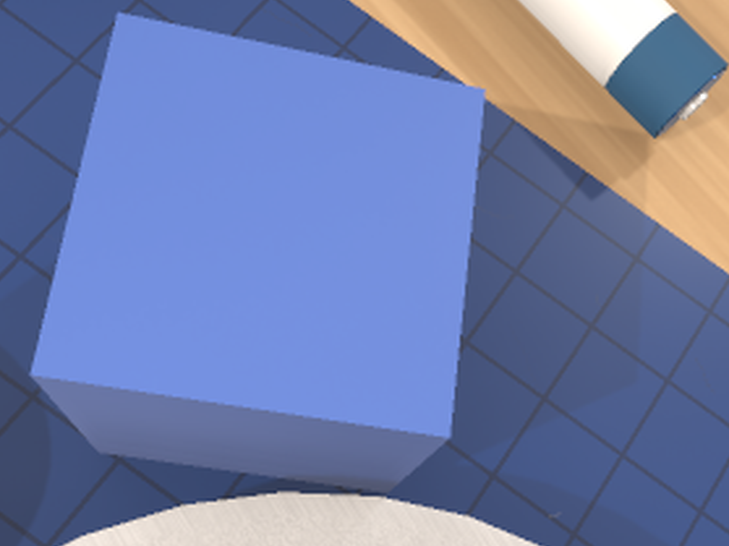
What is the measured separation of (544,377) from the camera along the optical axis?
0.510ft

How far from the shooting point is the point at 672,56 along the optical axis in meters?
0.163

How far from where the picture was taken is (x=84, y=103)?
164 mm

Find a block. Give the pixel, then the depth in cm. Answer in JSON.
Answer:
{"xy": [265, 259], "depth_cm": 10.6}

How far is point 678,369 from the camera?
0.523 feet
